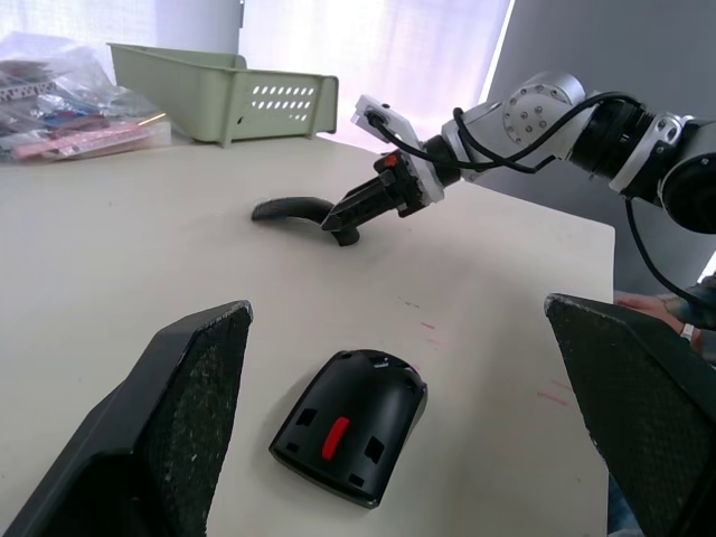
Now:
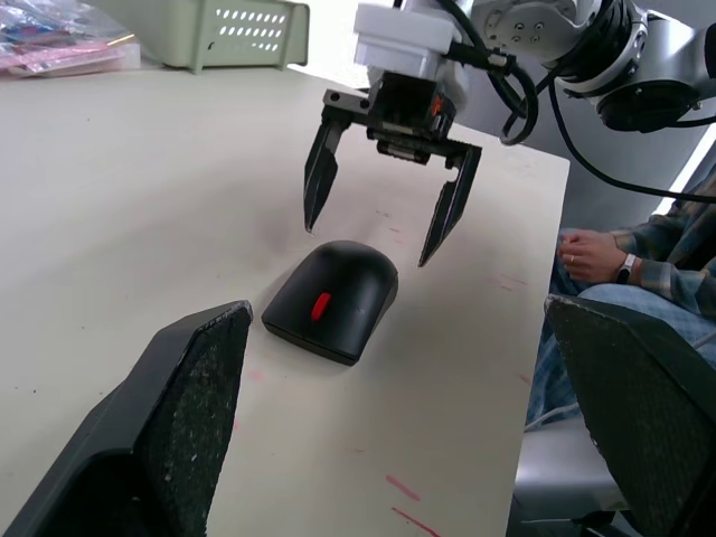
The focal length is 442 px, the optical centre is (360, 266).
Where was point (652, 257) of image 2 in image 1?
[711, 324]
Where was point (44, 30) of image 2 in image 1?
[79, 115]
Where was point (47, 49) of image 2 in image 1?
[79, 133]
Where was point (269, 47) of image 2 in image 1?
[298, 118]
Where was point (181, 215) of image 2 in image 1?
[192, 314]
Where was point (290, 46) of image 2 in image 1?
[319, 115]
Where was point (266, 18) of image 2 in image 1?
[295, 91]
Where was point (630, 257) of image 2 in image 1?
[688, 327]
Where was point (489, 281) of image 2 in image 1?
[536, 390]
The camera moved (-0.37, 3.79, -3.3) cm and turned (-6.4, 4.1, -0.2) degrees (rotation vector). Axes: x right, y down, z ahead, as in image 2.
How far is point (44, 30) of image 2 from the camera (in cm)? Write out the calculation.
Same point in image 1: (79, 115)
Lens distortion: too large to triangulate
Estimated depth ≈ 54.1 cm
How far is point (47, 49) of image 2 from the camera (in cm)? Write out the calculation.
Same point in image 1: (79, 133)
Lens distortion: too large to triangulate
Estimated depth ≈ 52.7 cm
